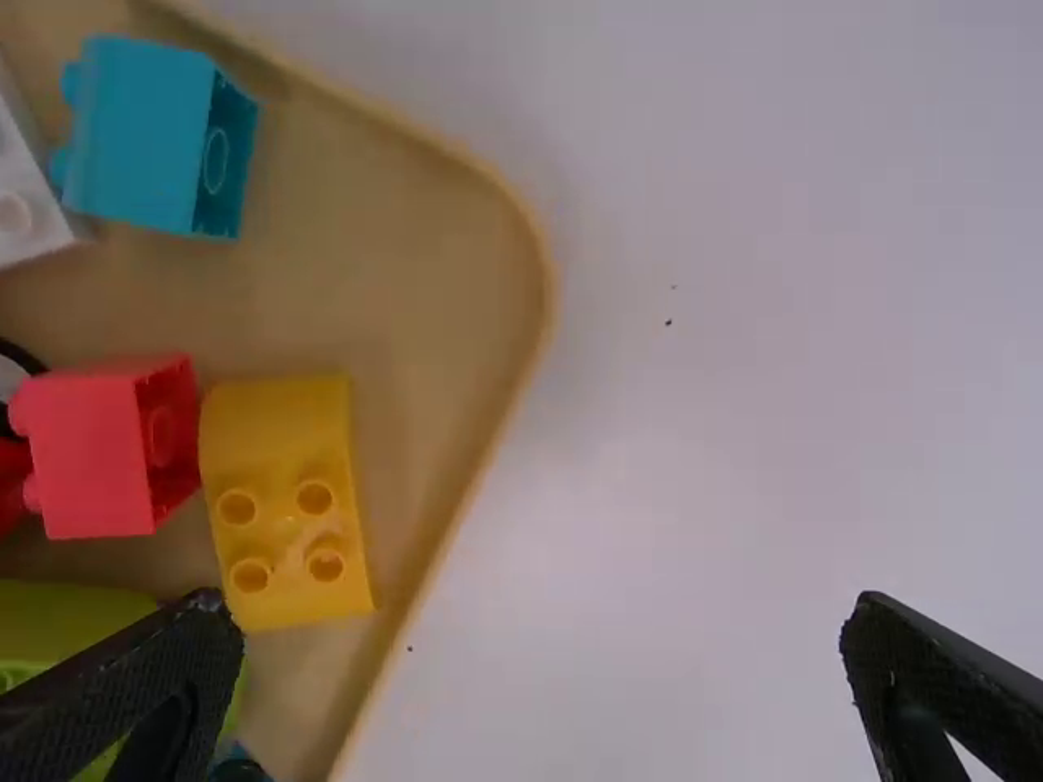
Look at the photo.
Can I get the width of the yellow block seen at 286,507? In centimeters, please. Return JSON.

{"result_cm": 3.0}

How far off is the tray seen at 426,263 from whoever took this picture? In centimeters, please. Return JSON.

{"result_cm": 15.4}

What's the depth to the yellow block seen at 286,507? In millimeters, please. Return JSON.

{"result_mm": 140}

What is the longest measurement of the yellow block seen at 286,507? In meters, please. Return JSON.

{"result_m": 0.058}

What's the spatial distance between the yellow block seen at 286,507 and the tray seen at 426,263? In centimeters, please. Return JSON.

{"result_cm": 6.5}

